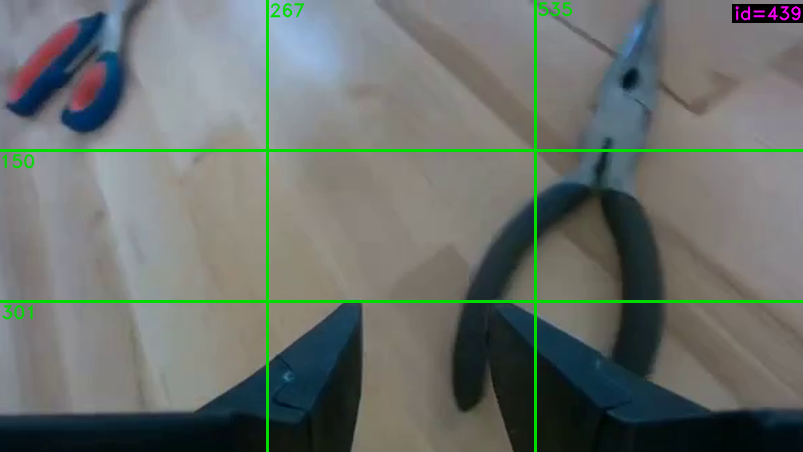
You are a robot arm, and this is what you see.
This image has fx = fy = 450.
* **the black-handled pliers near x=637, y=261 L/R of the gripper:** right
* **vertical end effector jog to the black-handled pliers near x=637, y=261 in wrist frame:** up 5 millimeters
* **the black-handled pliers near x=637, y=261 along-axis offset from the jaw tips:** 24 millimeters
